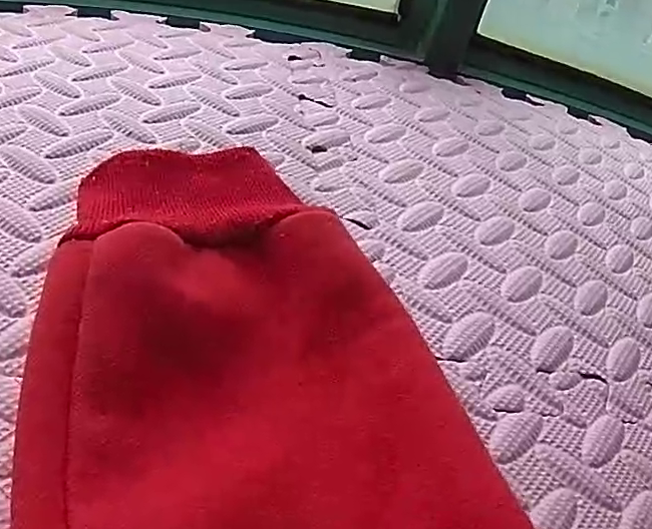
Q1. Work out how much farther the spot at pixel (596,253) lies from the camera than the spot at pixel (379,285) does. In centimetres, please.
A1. ~11cm

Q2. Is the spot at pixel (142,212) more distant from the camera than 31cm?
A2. no

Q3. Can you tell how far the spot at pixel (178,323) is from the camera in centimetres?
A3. ~21cm

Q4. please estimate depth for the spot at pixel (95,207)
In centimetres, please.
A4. ~25cm

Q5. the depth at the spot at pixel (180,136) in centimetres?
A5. ~33cm

